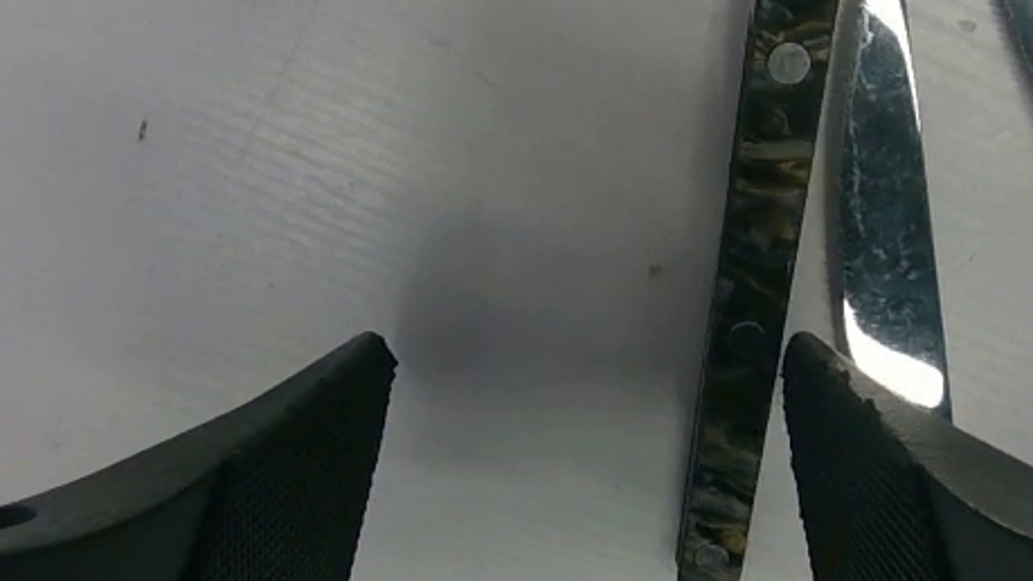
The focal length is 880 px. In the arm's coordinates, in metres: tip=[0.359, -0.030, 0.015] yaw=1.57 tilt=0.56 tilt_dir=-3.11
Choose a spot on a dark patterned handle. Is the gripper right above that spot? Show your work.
Dark patterned handle: pixel (793, 19)
Where the gripper would land: (578, 373)
Gap right in the image ≈ 0.032 m
Gap up in the image ≈ 0.062 m
Image right, in the arm's axes = (cos(yaw), sin(yaw)) = (cos(1.57), sin(1.57)) = (0.001, 1.000)
Image up, in the arm's axes = (-sin(yaw), cos(yaw)) = (-1.000, 0.001)
Move = gap right × image right + gap up × image up = 0.032 × (0.001, 1.000) + 0.062 × (-1.000, 0.001) = (-0.062, 0.032) m
Goal = tip + move = (0.359, -0.030) + (-0.062, 0.032) = (0.297, 0.002) m
Distance to move = √((-0.062)² + 0.032²) = 0.070 m
Lined up (within 0.02 m)? 0.070 ≥ 0.02, so no
